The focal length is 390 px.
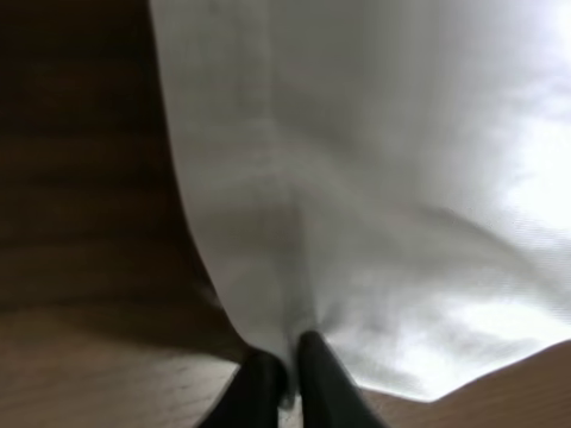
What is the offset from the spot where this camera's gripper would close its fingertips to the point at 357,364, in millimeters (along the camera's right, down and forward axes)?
(19, 5, 5)

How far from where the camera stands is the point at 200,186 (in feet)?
0.247

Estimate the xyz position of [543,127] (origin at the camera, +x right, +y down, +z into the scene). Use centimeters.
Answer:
(5.8, -1.9, 8.5)

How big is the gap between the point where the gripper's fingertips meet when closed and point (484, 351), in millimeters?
58

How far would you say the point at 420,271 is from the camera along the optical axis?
9.4cm

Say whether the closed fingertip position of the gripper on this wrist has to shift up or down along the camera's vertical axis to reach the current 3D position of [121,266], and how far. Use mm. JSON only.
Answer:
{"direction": "up", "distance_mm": 23}

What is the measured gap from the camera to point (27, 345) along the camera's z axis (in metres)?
0.081

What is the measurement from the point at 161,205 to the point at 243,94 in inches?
1.04

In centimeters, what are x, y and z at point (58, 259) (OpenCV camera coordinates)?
(-4.5, 0.9, 7.6)

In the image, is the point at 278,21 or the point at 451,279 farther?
the point at 451,279

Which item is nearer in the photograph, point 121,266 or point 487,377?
point 121,266

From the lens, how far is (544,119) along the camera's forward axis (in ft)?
0.277

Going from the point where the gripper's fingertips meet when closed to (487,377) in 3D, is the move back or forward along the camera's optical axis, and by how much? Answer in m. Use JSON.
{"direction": "forward", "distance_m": 0.018}

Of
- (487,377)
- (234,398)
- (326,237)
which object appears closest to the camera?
(234,398)

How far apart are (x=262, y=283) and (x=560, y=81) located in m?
0.078

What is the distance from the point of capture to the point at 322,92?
73 mm

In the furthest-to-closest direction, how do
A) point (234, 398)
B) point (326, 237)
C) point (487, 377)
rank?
1. point (487, 377)
2. point (326, 237)
3. point (234, 398)

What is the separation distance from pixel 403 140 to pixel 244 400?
0.190 feet

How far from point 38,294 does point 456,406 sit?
0.116 metres

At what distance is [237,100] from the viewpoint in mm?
71

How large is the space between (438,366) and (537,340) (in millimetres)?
31

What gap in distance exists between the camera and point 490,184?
89mm

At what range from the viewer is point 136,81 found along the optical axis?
0.067 m

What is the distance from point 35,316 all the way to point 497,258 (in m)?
0.107

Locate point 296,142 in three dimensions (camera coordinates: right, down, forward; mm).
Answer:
(2, -14, 76)

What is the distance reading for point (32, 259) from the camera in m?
0.075

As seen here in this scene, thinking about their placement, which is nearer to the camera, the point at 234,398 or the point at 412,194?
the point at 234,398
